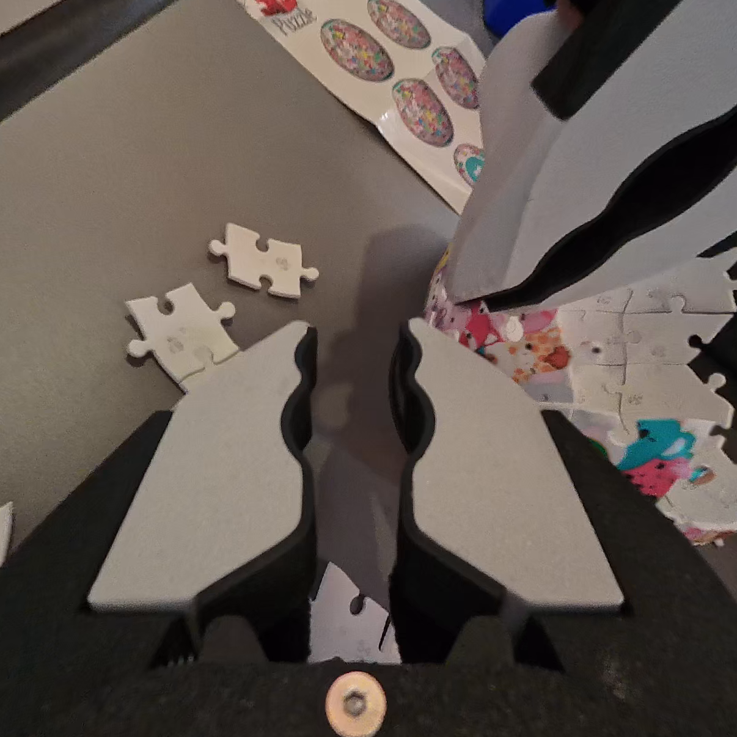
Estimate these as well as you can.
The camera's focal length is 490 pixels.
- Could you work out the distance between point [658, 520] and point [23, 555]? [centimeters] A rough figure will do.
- Roughly 9 cm.
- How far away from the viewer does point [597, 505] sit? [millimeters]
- Maybe 75 mm.
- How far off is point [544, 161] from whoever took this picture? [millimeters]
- 97 mm, roughly.
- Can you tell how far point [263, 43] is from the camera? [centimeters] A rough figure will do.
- Roughly 24 cm.
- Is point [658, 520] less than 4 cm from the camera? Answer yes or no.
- no
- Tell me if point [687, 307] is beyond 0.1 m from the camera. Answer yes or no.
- yes
